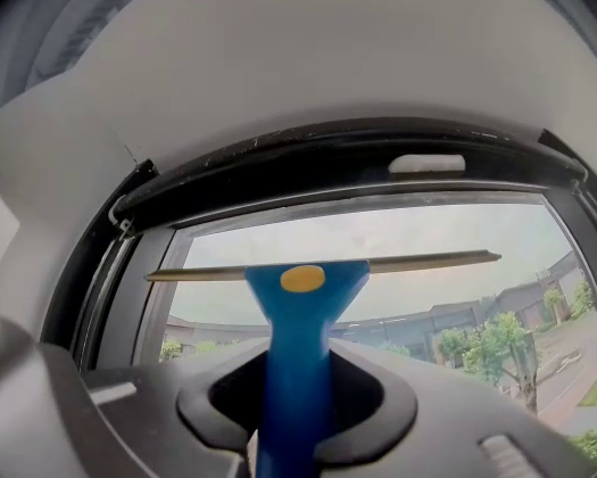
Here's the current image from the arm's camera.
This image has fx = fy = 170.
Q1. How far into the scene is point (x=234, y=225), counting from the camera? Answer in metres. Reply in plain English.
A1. In this image, the depth of point (x=234, y=225) is roughly 0.257 meters.

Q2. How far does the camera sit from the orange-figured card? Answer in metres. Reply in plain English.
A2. I can't see the orange-figured card here.

